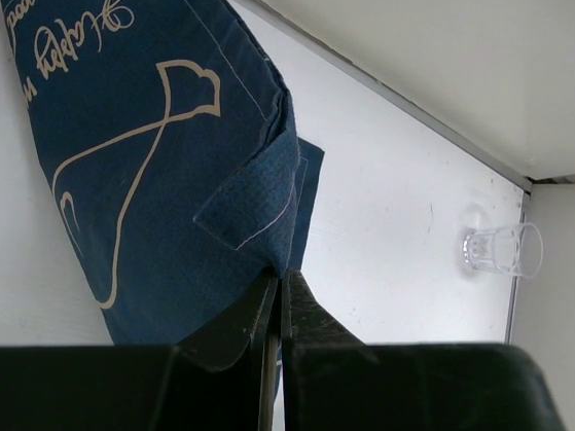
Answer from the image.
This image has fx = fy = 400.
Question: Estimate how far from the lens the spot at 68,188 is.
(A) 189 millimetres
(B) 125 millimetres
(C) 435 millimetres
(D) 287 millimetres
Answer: D

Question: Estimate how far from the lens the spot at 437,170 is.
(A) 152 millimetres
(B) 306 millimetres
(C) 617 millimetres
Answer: C

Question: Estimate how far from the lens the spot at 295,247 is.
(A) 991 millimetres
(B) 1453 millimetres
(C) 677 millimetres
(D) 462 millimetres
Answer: D

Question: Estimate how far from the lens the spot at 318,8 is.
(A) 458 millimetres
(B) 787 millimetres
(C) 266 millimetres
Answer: A

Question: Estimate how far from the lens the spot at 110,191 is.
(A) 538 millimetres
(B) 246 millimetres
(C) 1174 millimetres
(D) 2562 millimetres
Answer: B

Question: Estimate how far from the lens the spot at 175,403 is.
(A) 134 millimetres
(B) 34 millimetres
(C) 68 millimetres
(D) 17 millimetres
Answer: B

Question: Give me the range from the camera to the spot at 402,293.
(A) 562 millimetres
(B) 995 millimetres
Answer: A

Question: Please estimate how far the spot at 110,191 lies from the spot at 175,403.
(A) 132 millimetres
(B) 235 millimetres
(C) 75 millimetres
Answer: B

